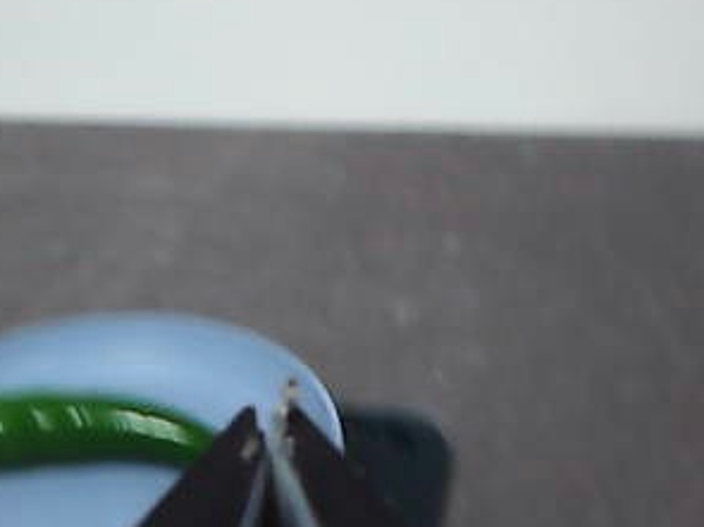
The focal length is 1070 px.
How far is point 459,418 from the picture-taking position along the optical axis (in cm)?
46.4

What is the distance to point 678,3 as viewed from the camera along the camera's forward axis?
27.98 inches

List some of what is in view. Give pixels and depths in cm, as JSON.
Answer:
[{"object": "pepper", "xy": [48, 432], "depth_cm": 41.4}]

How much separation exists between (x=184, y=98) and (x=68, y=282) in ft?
0.824

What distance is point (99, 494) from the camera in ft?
1.359

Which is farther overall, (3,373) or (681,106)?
(681,106)

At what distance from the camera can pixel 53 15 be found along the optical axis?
0.777 m

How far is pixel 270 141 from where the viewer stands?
0.768 m

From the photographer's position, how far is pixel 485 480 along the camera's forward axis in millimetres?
428

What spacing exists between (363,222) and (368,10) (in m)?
0.184

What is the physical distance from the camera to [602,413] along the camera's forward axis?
465 millimetres

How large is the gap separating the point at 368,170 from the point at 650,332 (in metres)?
0.247

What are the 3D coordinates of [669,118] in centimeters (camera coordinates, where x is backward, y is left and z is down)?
(-74.6, -21.4, -9.9)

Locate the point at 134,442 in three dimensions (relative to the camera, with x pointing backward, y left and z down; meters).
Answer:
(-0.416, 0.084, 0.070)

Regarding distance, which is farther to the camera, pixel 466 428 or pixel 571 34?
pixel 571 34

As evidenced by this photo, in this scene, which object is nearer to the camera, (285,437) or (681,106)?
(285,437)

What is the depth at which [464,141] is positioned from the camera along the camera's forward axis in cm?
75.5
